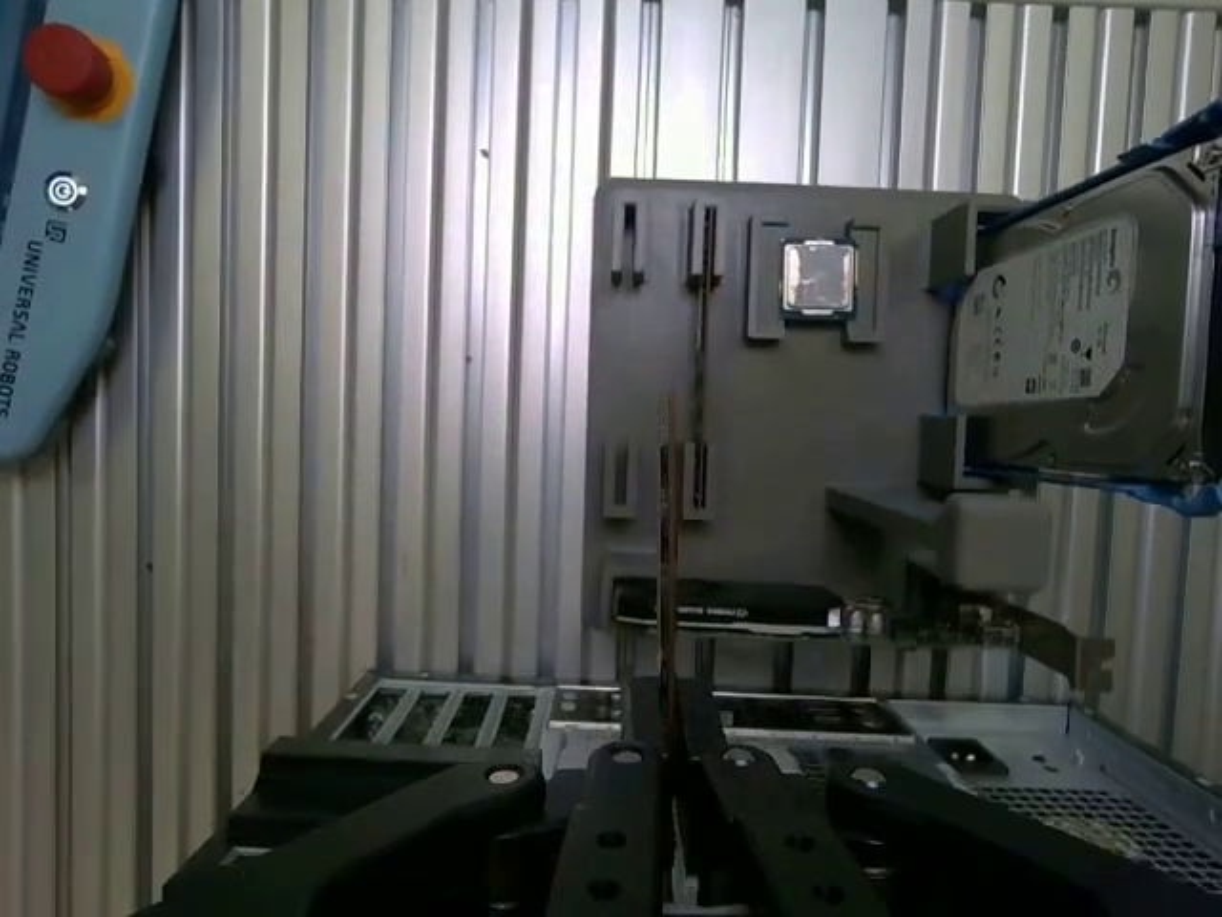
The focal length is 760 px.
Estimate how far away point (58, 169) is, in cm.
32.4
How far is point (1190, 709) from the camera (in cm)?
37.9
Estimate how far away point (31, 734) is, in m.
0.371
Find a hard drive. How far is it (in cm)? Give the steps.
Location: (1083, 362)
Edge pixels: (1085, 193), (1085, 476)
Size in pixels = 476 - 193 = 283 px
True size: about 9.9 cm
Depth = focal length * true size / size in pixels = 760 * 9.9 / 283 = 26.6 cm
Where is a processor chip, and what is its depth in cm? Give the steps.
Location: (821, 266)
Edge pixels: (819, 241), (819, 318)
Size in pixels = 318 - 241 = 77 px
True size: about 3.5 cm
Depth = focal length * true size / size in pixels = 760 * 3.5 / 77 = 34.5 cm
